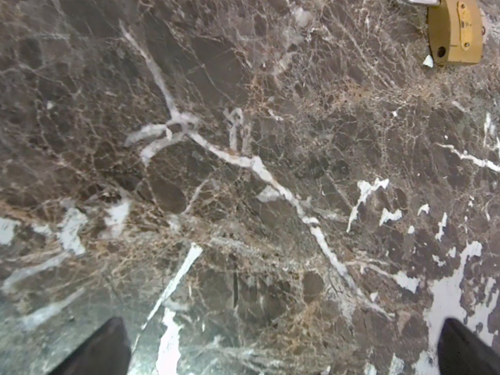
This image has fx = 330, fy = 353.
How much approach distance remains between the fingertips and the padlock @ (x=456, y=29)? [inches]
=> Approx. 7.0 inches.
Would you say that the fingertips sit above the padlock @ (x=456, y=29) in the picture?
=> No.
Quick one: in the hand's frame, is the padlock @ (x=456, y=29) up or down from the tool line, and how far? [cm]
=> Up 5.5 centimeters.
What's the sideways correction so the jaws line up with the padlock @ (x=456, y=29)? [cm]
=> Right 12.7 centimeters.
